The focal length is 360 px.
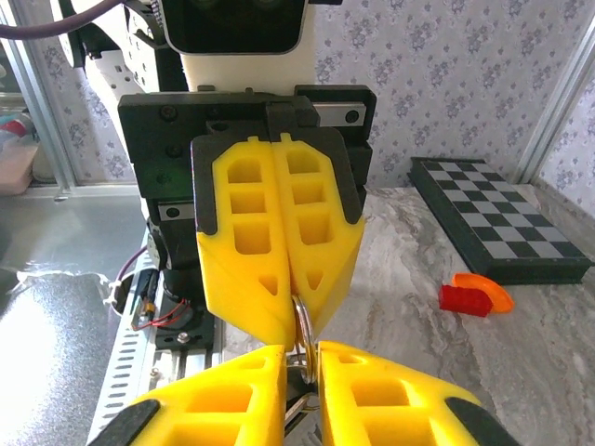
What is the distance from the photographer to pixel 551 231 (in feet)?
2.039

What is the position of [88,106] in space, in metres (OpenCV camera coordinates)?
(-0.377, -0.211, 0.647)

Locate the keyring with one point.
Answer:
(304, 327)

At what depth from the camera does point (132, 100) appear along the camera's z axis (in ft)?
0.418

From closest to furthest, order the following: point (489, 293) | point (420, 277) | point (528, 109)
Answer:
point (489, 293) → point (420, 277) → point (528, 109)

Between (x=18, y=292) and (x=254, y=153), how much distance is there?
537 mm

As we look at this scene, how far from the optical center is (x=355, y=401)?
2.58 inches

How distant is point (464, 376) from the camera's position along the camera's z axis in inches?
17.16

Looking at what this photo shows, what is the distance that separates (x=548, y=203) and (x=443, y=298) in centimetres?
45.8

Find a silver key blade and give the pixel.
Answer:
(296, 409)

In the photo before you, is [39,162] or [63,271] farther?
[39,162]

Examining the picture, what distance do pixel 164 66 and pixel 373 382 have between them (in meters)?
0.226

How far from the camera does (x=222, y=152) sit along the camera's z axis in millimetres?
121

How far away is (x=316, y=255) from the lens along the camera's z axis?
105mm

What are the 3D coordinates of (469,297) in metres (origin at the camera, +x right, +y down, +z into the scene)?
(0.243, 0.105, 0.512)

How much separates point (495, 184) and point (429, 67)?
27.3 centimetres

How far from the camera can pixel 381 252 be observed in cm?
61.3

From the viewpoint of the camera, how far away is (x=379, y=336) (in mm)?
475

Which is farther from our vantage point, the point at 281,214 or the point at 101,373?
the point at 101,373
